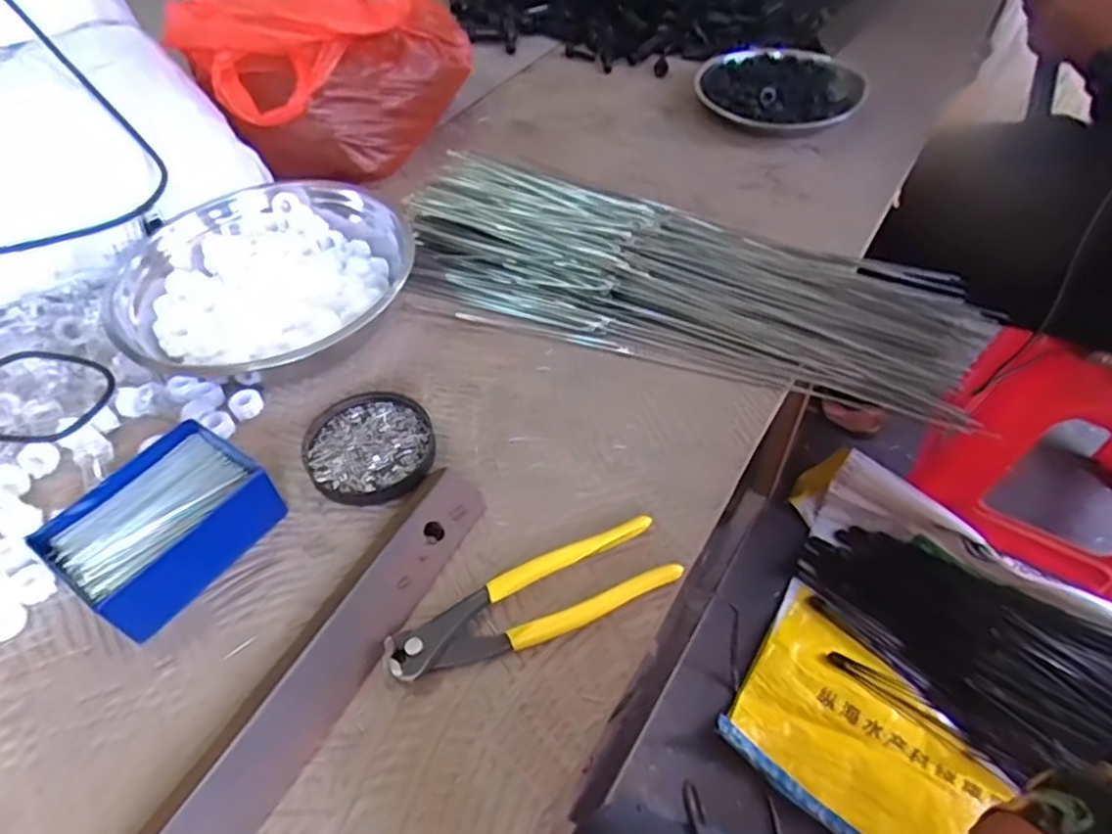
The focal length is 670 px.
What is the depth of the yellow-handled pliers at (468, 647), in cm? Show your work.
Opposite edges: (406, 682), (676, 562)
True span across the view ≈ 16.6 cm
Apparent span = √((676 − 406)² + (682 − 562)²) = 295 px
Depth = focal length × true span / apparent span = 670 × 16.6 / 295 = 37.7 cm
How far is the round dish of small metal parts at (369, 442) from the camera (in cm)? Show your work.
Opposite edges: (301, 448), (436, 448)
True span across the view ≈ 9.3 cm
Apparent span = 436 − 301 = 135 px
Depth = focal length × true span / apparent span = 670 × 9.3 / 135 = 46.2 cm
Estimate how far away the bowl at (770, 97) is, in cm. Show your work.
Opposite edges: (694, 91), (867, 91)
True span across the view ≈ 19.9 cm
Apparent span = 867 − 694 = 173 px
Depth = focal length × true span / apparent span = 670 × 19.9 / 173 = 77.1 cm
